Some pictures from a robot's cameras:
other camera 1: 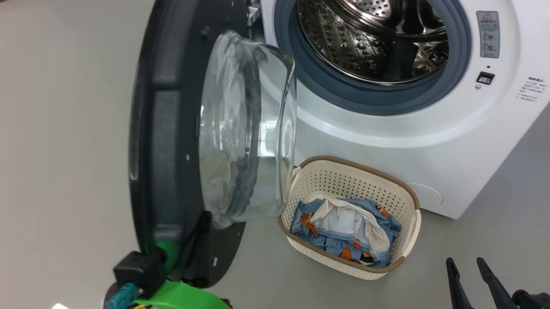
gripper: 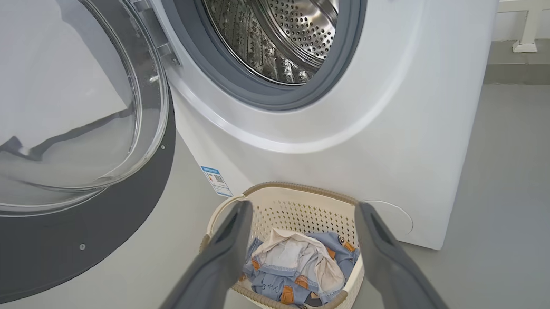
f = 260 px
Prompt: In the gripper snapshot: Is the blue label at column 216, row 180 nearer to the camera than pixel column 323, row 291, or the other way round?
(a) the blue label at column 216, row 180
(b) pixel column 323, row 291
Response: b

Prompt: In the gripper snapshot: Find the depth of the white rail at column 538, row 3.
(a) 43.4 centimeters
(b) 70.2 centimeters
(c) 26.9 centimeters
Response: b

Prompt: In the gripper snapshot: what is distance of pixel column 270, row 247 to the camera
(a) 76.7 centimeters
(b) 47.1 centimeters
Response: b

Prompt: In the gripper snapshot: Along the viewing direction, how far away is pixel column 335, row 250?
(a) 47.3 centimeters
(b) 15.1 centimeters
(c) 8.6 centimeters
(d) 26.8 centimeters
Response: a

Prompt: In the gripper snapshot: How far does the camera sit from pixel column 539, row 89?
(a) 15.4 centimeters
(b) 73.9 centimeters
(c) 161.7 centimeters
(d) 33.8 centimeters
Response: b

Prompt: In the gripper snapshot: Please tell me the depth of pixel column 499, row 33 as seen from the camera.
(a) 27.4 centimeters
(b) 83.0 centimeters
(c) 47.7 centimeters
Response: b

